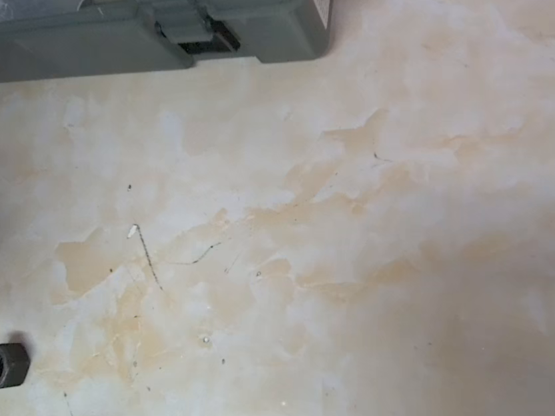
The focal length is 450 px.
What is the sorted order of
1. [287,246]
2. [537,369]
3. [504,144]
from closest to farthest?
[537,369] < [504,144] < [287,246]

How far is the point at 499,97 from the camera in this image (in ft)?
0.56

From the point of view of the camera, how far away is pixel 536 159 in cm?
16.1

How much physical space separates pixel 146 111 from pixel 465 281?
0.561ft

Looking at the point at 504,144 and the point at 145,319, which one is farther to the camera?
the point at 145,319

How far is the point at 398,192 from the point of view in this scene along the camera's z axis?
0.18m

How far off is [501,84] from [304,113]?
0.261 ft

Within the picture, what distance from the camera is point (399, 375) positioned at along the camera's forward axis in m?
0.16

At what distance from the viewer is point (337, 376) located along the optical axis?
17.2 cm

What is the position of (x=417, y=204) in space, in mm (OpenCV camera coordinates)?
(55, -1, 174)

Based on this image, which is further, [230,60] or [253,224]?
[230,60]

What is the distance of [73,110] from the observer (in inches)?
10.12

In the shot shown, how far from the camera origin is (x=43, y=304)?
0.777ft

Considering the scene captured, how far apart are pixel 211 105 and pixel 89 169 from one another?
0.07 metres

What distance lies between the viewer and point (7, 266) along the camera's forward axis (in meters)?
0.25

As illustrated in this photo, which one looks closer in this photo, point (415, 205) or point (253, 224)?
point (415, 205)

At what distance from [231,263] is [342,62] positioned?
0.313 ft

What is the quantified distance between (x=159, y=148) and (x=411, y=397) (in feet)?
0.52

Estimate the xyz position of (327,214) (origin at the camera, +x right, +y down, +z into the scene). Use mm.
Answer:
(21, 3, 187)

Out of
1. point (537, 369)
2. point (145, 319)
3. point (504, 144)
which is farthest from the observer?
point (145, 319)

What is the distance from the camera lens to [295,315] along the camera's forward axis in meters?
0.18

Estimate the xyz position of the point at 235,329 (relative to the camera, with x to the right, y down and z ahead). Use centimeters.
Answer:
(-1.8, 5.0, 19.3)

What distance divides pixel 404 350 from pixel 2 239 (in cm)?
22.5
